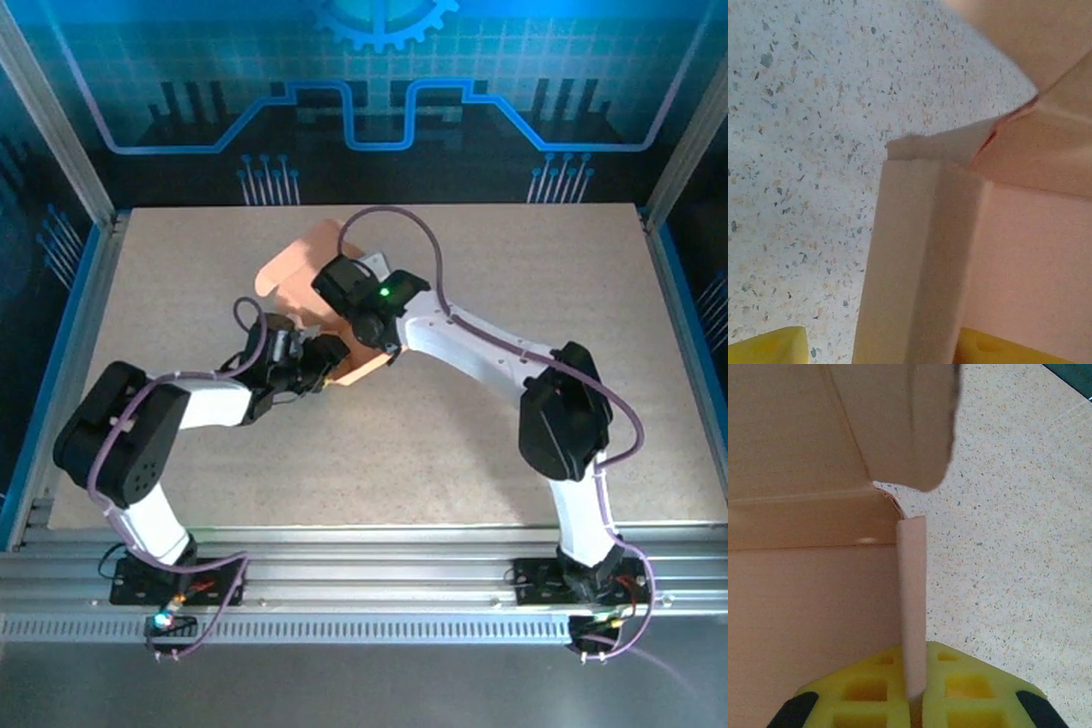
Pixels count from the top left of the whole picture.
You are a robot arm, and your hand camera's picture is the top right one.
Judging by the wrist camera, the tool tip reaches alignment with the box at x=914, y=297 by moving up.
The TCP must translate sideways to align with the box at x=914, y=297, by 7 millimetres right.
